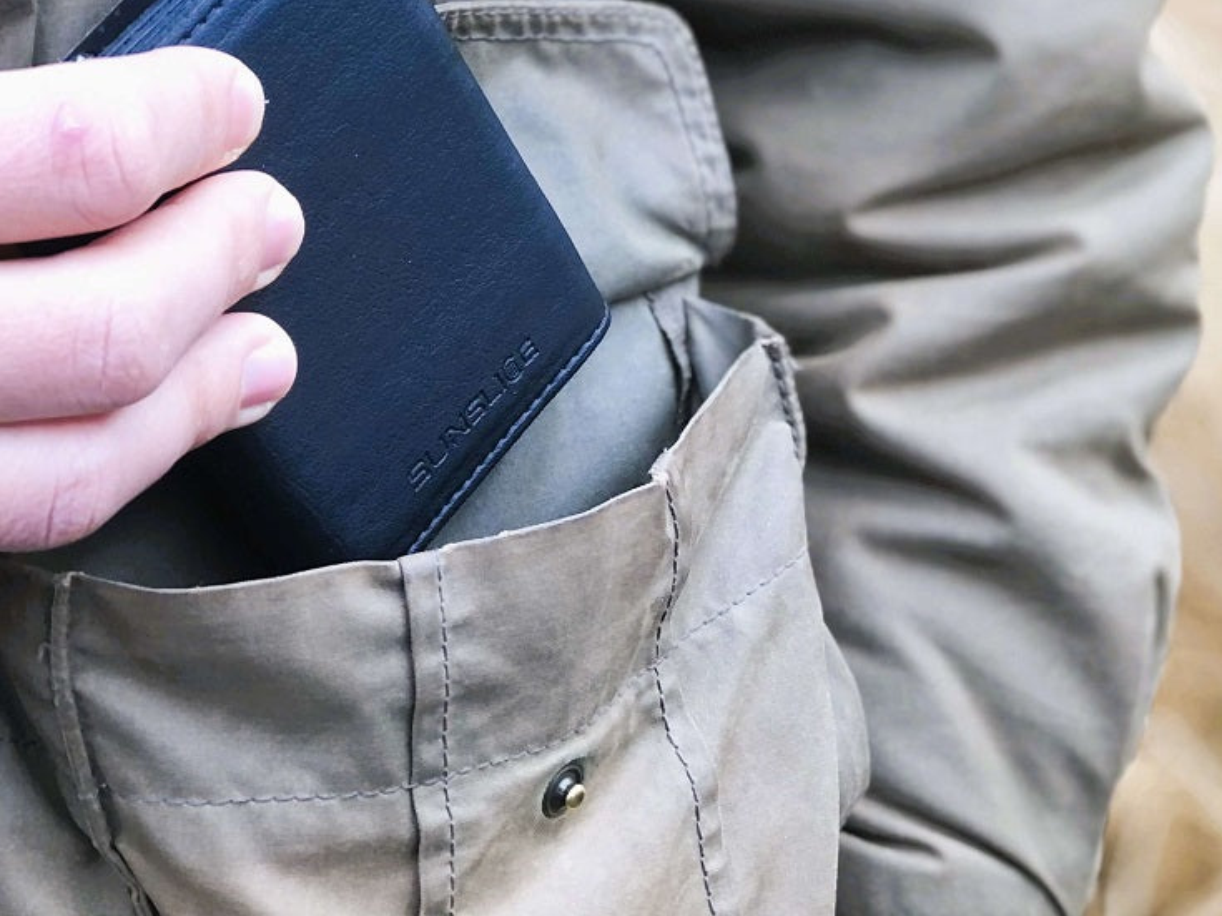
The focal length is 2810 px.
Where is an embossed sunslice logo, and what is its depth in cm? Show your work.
Position in the image: (474, 411)
Endpoints: (413, 489), (534, 339)
Size in pixels = sqrt((534 - 413)^2 + (489 - 339)^2) = 193 px
Real size ≈ 2.7 cm
Depth = focal length * real size / size in pixels = 2810 * 2.7 / 193 = 39.3 cm
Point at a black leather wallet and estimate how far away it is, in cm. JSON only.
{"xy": [384, 223], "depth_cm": 37.5}
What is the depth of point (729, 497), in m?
0.42
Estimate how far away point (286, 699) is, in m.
0.37
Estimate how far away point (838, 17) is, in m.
0.47
